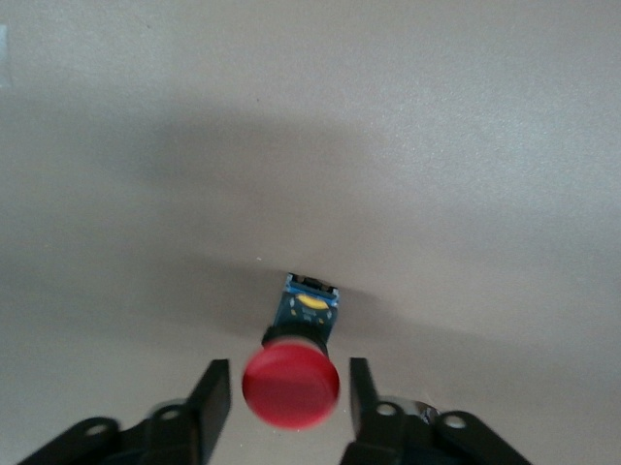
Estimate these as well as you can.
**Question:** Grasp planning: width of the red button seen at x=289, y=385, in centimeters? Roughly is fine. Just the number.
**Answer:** 4

